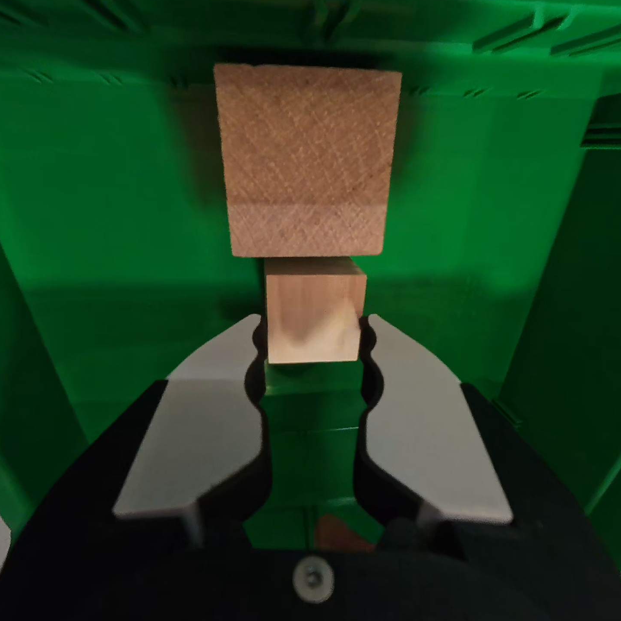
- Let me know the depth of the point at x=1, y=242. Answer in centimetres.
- 15.4 cm
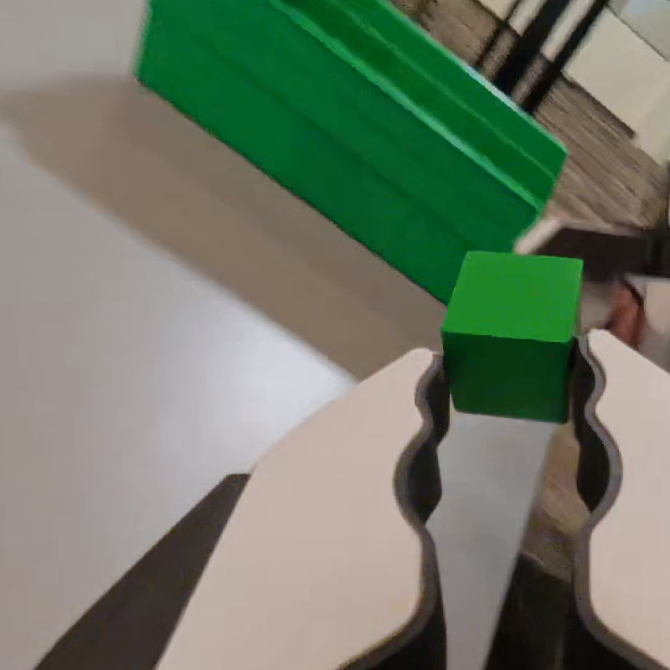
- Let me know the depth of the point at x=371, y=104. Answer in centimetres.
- 44.3 cm
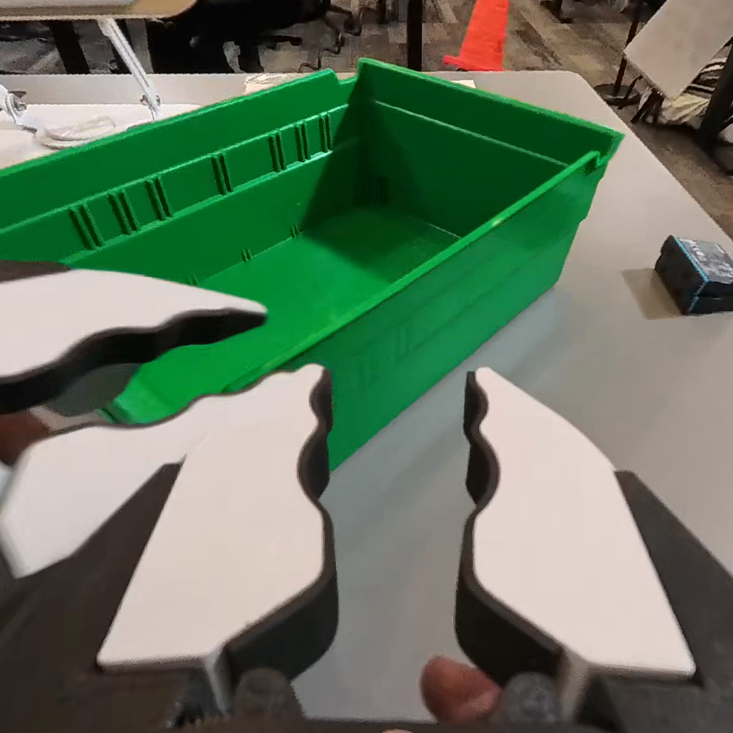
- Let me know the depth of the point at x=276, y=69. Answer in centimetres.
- 306.1 cm
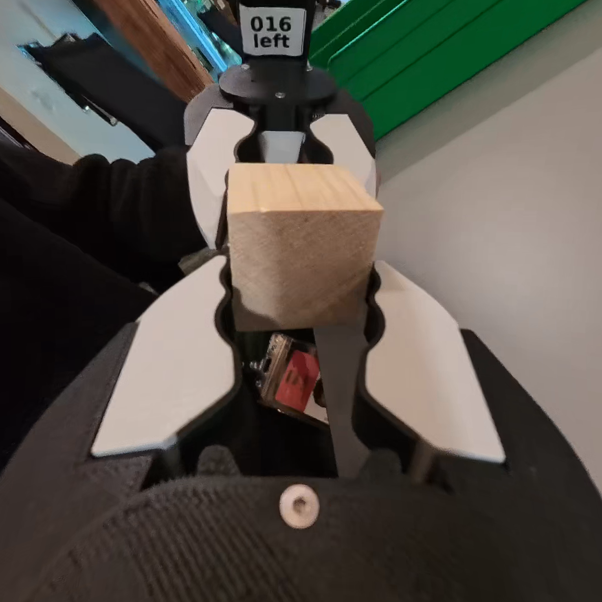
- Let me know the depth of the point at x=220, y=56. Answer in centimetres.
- 452.0 cm
